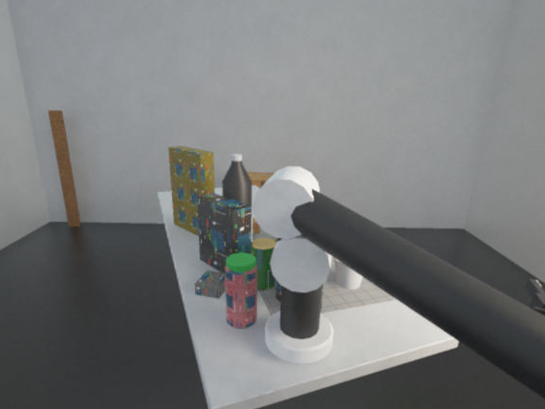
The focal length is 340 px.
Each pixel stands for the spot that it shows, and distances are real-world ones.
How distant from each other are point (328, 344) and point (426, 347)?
0.698ft

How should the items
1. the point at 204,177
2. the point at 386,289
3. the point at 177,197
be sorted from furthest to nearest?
the point at 177,197, the point at 204,177, the point at 386,289

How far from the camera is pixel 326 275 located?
57.7 cm

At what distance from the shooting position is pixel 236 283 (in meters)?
0.686

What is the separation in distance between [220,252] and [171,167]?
0.458m

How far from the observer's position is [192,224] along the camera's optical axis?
121.6 cm

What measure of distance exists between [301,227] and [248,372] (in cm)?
28.6

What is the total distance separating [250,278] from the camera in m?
0.689

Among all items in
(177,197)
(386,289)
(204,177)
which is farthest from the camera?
(177,197)

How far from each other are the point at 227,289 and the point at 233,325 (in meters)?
0.082

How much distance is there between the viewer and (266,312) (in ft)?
2.574

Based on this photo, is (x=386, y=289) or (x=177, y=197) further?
(x=177, y=197)

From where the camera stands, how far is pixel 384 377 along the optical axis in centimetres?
176.3

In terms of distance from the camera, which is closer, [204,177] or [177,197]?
[204,177]

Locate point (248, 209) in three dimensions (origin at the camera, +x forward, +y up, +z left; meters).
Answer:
(0.893, -0.015, 0.064)

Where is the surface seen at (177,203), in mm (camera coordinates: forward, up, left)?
(1261, 4, 351)

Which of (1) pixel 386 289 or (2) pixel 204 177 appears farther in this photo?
(2) pixel 204 177

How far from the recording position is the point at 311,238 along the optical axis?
54.2 cm

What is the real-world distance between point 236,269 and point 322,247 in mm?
216

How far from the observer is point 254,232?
1.229m

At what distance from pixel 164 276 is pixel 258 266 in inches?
81.97

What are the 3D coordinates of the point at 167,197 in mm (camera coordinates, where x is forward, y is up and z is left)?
(1662, 33, 509)

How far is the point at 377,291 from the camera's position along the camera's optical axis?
0.878 metres
